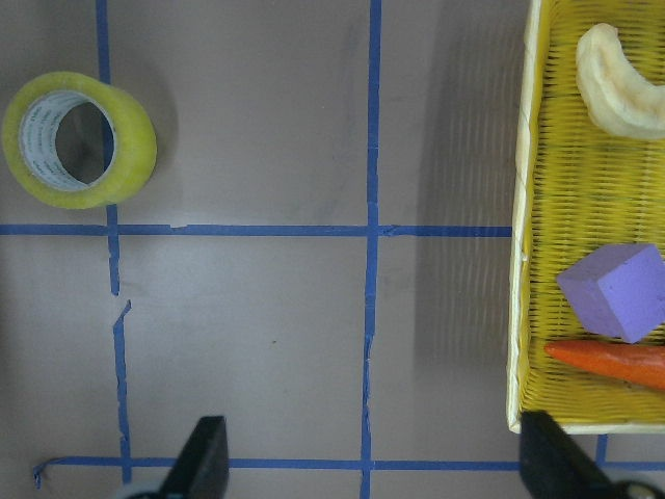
1. How far must I push the gripper forward so the fingertips line up with the tape at column 35, row 113 in millimetres?
260 mm
2. Aligning with the tape at column 35, row 113. Lateral correction? Vertical correction in millimetres?
266 mm to the left / 150 mm up
